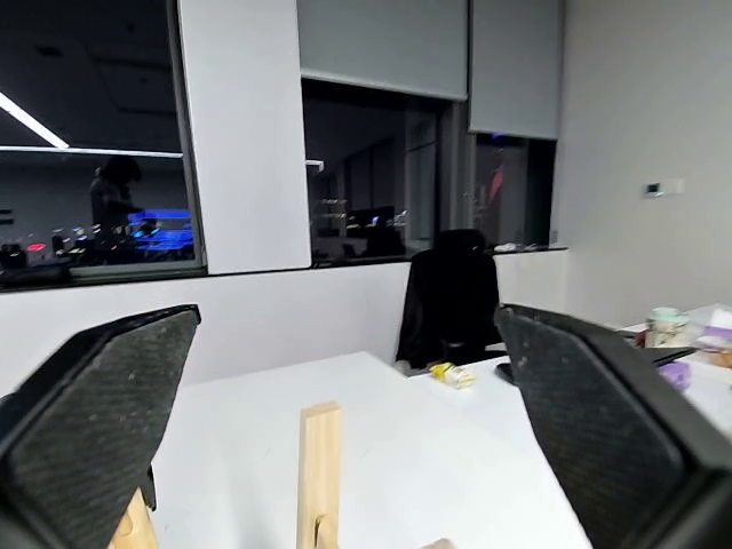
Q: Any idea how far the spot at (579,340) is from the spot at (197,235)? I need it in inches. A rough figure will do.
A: 65
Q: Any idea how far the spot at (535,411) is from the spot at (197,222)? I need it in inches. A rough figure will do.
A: 64
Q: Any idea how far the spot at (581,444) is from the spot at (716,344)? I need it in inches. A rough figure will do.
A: 51
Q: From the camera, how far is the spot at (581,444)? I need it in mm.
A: 64
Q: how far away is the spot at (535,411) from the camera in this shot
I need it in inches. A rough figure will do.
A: 3
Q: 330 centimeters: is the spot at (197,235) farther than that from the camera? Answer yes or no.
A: no
